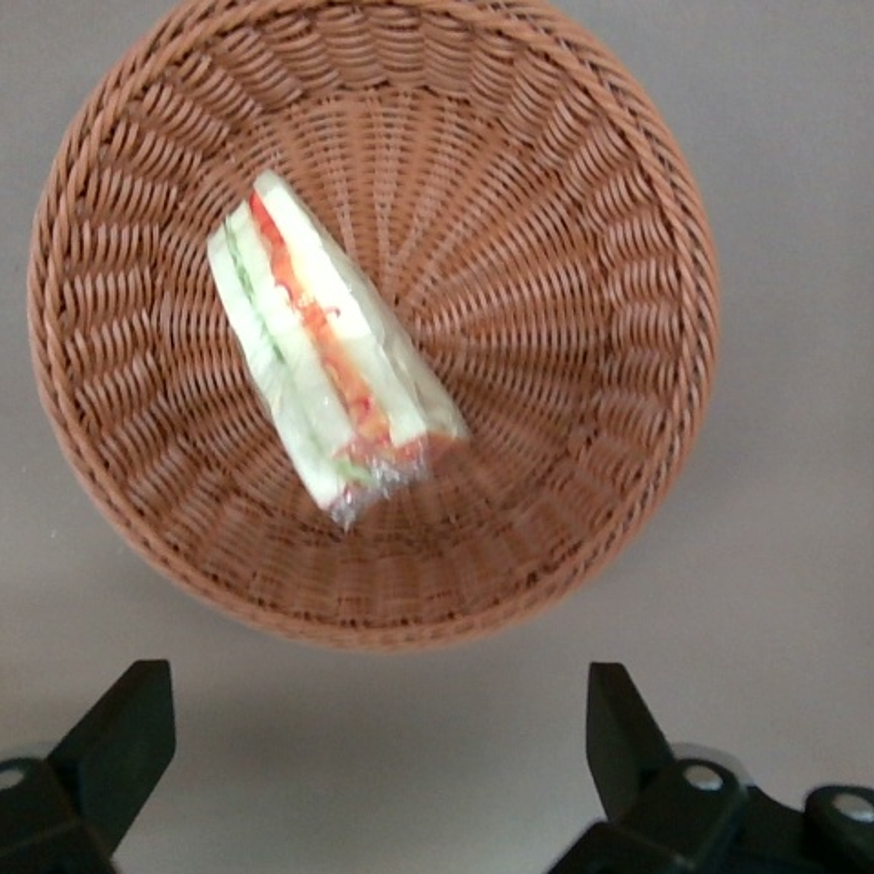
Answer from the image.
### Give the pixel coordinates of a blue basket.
I don't see any blue basket in this image.

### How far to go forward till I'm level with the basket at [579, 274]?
18.6 cm or so.

